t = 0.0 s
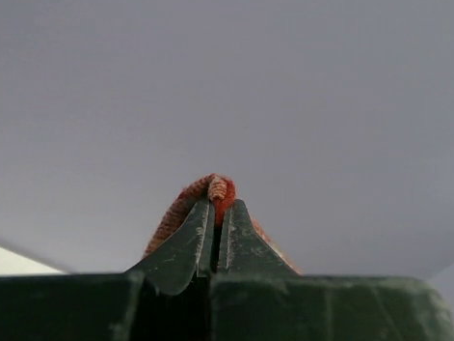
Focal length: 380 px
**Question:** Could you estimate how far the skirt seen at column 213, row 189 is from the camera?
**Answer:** 14.0 cm

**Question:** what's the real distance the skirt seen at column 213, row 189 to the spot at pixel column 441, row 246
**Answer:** 94.1 cm

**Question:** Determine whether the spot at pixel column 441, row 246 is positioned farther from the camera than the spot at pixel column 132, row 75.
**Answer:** Yep

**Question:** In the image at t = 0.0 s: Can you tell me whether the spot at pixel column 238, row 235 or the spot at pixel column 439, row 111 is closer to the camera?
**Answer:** The spot at pixel column 238, row 235

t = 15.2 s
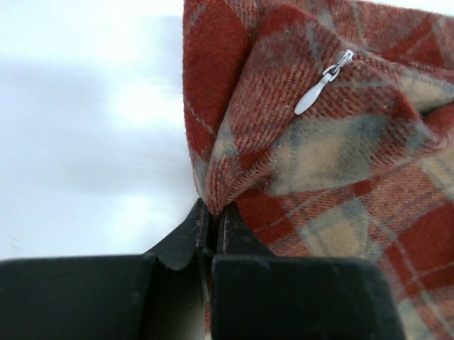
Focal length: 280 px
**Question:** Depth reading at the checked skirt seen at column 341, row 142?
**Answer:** 12.4 cm

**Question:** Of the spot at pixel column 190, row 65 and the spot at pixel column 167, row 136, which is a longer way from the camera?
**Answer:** The spot at pixel column 167, row 136

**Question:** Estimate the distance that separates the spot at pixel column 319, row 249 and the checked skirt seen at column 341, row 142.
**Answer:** 7.2 cm

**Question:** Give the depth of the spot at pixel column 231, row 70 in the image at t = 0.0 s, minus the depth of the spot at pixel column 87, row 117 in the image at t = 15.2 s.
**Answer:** 41.2 cm

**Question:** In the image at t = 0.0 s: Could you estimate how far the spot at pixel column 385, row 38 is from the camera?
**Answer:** 58.4 cm

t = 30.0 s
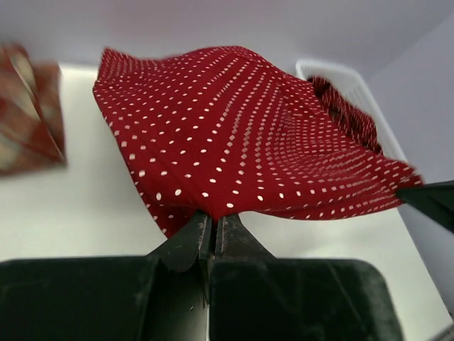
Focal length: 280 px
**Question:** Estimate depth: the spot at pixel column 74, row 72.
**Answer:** 53.4 cm

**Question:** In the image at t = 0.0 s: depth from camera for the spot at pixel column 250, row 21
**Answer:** 55.4 cm

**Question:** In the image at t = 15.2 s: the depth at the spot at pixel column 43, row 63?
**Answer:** 17.9 cm

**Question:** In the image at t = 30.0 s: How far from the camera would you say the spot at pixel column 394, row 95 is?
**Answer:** 82.1 cm

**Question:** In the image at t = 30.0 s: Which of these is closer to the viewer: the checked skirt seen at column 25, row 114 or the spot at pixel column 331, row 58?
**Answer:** The checked skirt seen at column 25, row 114

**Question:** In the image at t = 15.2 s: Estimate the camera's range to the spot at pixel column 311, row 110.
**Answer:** 11.5 cm

